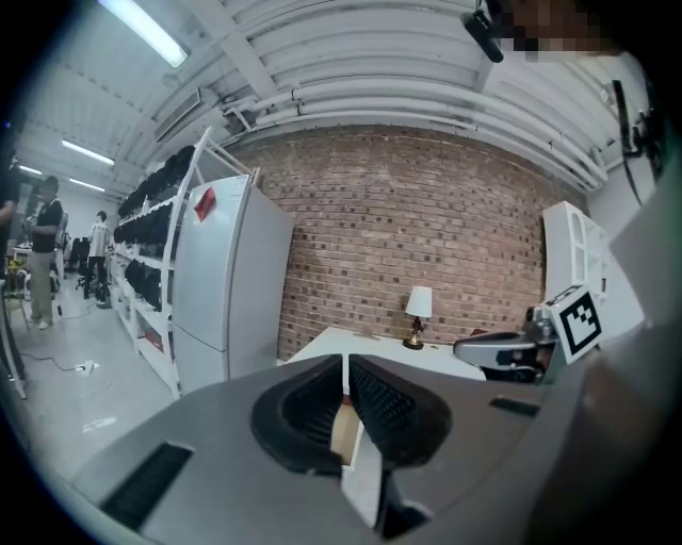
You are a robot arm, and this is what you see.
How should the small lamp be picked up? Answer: Gently, by its stem or base.
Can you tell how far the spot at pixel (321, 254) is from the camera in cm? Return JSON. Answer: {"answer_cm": 118.3}
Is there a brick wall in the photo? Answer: Yes, there is.
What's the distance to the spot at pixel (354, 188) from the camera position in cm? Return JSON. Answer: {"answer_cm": 116.0}
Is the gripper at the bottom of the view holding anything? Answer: Its dark fingers look nearly closed, but it's not clear that they are holding anything.
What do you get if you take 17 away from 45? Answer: Taking 17 away from 45 leaves 28.
